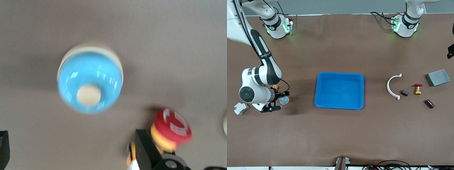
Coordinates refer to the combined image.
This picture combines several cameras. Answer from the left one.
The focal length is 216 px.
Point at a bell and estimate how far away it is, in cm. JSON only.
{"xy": [89, 79], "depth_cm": 17.8}
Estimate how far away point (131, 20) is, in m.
0.19
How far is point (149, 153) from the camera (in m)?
0.12
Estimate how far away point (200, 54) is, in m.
0.20
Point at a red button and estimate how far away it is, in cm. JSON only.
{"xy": [172, 126], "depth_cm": 20.5}
